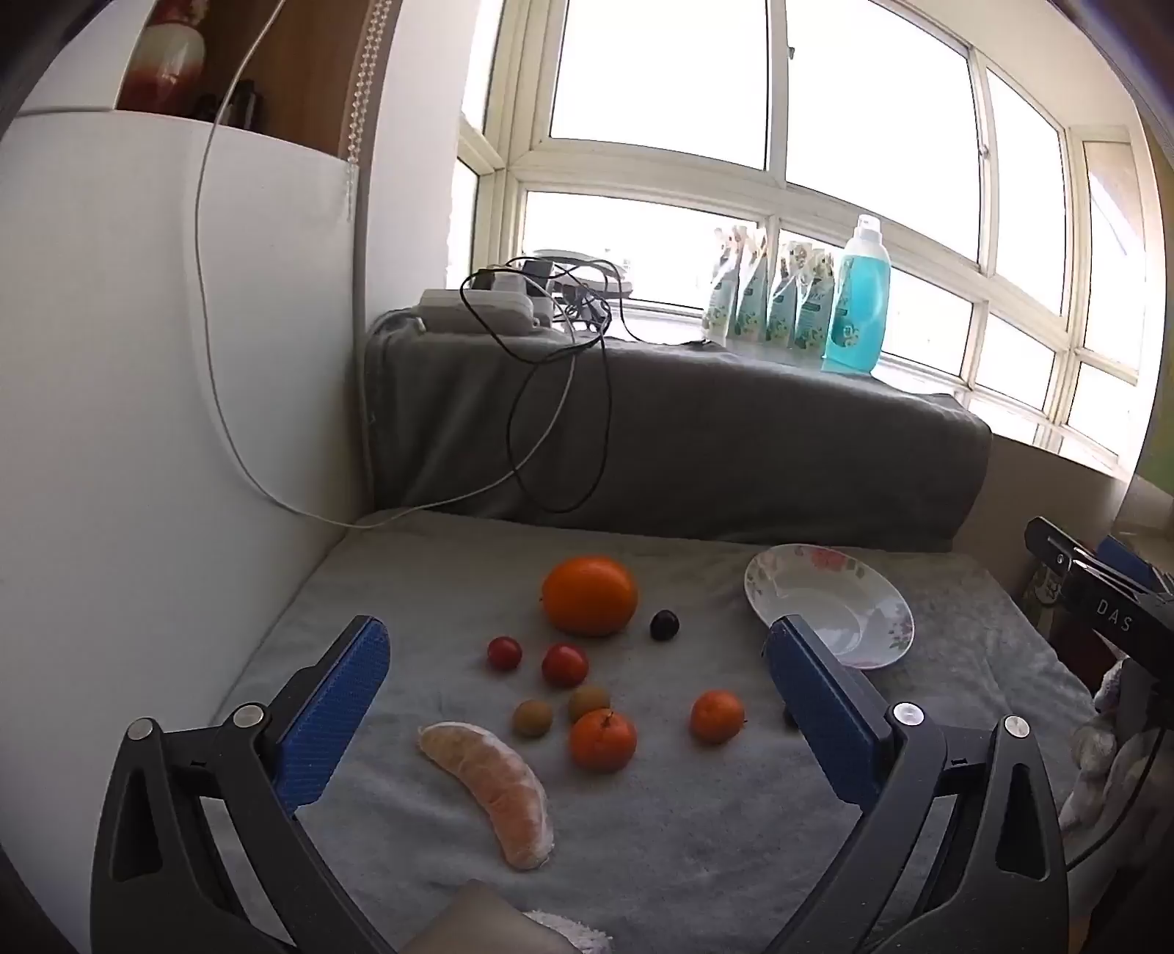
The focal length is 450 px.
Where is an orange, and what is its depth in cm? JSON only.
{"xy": [588, 594], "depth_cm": 33.6}
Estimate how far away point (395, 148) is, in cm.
38.5
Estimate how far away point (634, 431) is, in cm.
46.3
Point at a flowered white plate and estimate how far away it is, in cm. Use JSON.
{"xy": [845, 601], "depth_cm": 39.3}
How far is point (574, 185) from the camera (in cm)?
97.4
